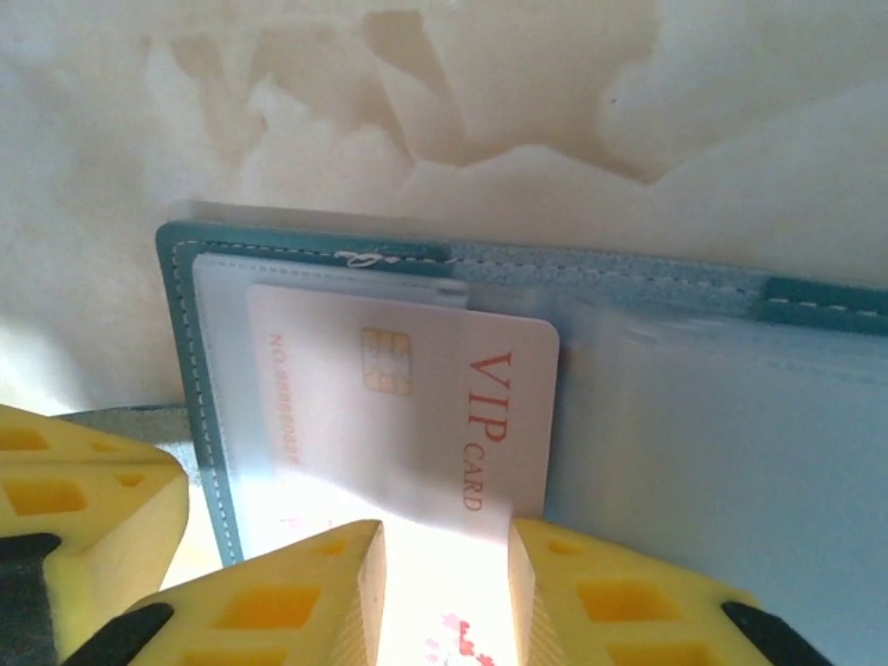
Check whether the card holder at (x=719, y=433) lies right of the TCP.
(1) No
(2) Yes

2

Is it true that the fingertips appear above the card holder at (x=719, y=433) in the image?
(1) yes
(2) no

2

